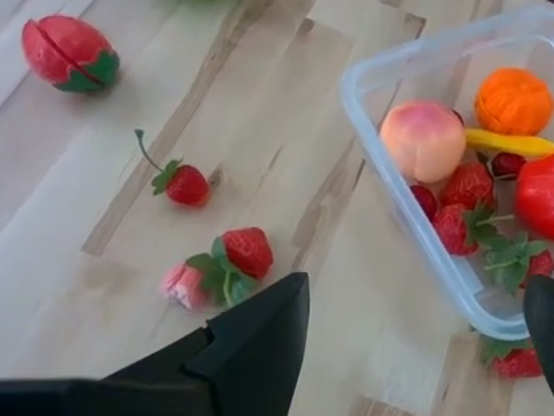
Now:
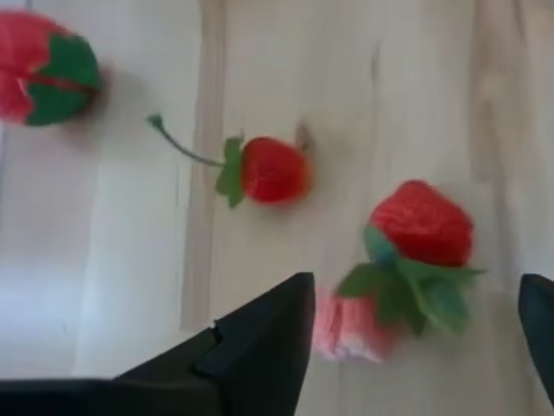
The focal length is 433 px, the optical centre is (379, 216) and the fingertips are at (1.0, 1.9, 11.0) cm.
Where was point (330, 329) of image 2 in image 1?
[173, 279]
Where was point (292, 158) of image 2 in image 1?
[203, 186]
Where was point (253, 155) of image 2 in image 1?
[182, 174]
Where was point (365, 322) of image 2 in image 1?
[193, 283]
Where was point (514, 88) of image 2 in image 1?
[337, 209]
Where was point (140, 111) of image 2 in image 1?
[128, 111]
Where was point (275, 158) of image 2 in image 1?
[193, 181]
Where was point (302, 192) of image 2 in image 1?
[199, 205]
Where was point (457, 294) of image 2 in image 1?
[246, 290]
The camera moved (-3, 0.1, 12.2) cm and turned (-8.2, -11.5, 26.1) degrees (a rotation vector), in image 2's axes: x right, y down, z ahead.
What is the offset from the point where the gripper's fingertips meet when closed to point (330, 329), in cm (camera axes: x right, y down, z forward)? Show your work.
Match in image 1: (173, 279)
Lens distortion: small
Corrected for the turn = (173, 279) rotated by (8.2, 11.5, -26.1) degrees = (302, 275)
Shift in y = 275 - 329 = -54 px
Pixels from centre = 275 - 216 = 59 px
Depth = (focal length · move down - pixels from centre · move ahead) / shift = (433 · 0.1 - 59 · 12.2) / (-54) = (43.3 - 719.8) / (-54) = -676.5 / (-54) = 12.5 cm
Right of the camera = (x - centre x) · depth / focal length = (330 - 379) · 12.5 / 433 = -1.4 cm
Down from the camera = (y - centre y) · depth / focal length = (329 - 216) · 12.5 / 433 = 3.3 cm
From the fingertips = (right, down, depth) - fingertips = (-1.4, 3.3, 12.5) - (1.0, 1.9, 11.0) = (-2.4, 1.4, 1.5) cm
Between the fingers? maybe
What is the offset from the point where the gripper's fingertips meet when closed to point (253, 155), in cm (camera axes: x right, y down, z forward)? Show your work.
Match in image 1: (182, 174)
Lens distortion: small
Corrected for the turn = (182, 174) rotated by (8.2, 11.5, -26.1) degrees = (264, 185)
Shift in y = 185 - 155 = 30 px
Pixels from centre = 185 - 216 = -31 px
Depth = (focal length · move down - pixels from centre · move ahead) / shift = (433 · 0.1 - (-31) · 12.2) / 30 = (43.3 - (-378.2)) / 30 = 421.5 / 30 = 14.1 cm
Right of the camera = (x - centre x) · depth / focal length = (253 - 379) · 14.1 / 433 = -4.1 cm
Down from the camera = (y - centre y) · depth / focal length = (155 - 216) · 14.1 / 433 = -2.0 cm
From the fingertips = (right, down, depth) - fingertips = (-4.1, -2.0, 14.1) - (1.0, 1.9, 11.0) = (-5.1, -3.9, 3.1) cm
Between the fingers? no
